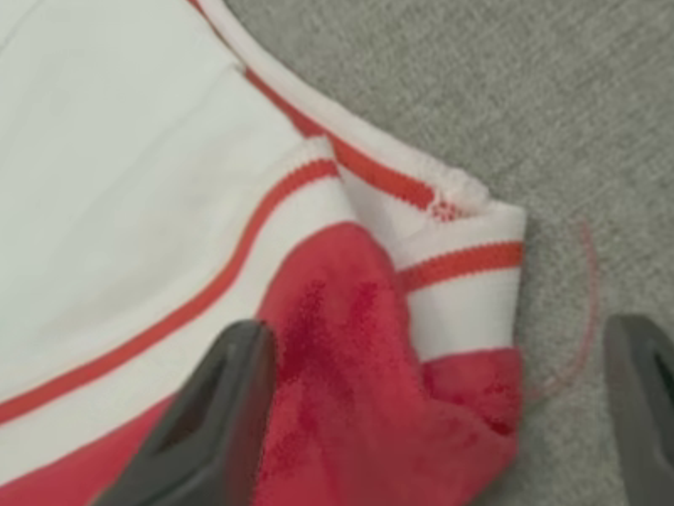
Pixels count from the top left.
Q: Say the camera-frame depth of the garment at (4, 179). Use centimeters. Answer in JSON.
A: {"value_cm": 17.1}
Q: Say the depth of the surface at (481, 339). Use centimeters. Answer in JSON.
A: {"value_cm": 10.9}
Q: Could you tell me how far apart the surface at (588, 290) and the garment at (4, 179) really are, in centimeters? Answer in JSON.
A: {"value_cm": 12.0}
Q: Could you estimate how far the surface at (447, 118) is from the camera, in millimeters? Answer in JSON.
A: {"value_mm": 126}
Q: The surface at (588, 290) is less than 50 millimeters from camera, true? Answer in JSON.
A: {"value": false}
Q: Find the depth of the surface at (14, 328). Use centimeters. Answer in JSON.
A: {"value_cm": 15.3}
